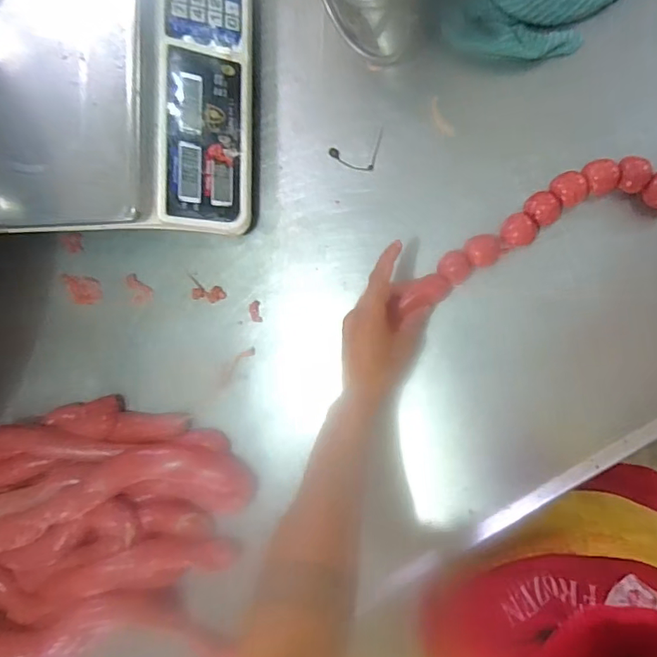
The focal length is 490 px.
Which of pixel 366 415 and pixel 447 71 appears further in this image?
pixel 447 71

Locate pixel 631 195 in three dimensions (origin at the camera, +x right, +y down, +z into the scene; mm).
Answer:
(328, -144, 489)

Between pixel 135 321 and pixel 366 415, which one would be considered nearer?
pixel 366 415

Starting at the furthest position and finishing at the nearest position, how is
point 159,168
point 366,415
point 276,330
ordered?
point 276,330 > point 159,168 > point 366,415

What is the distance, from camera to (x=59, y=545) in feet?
2.035

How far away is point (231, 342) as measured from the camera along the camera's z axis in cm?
60.0

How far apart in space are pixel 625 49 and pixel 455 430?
46.1 cm

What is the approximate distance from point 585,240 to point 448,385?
219mm

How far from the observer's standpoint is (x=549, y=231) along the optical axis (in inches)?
19.97

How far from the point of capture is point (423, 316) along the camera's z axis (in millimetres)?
516

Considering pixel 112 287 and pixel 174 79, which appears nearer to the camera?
pixel 174 79

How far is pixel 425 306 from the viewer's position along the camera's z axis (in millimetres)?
515

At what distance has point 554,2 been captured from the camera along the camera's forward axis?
0.490 meters

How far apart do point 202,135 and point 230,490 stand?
0.402 m

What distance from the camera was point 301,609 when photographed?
379 millimetres

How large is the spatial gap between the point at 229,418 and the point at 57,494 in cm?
22.0

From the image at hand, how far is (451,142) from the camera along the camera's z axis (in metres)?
0.544

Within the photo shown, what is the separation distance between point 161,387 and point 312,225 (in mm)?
265

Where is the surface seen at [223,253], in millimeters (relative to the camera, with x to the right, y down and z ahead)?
(-121, -90, 605)

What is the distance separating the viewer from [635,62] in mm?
491

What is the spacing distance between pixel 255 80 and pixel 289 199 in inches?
5.97

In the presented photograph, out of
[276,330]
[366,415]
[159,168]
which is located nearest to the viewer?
[366,415]

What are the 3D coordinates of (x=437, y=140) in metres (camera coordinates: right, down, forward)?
(0.126, -0.217, 0.547)
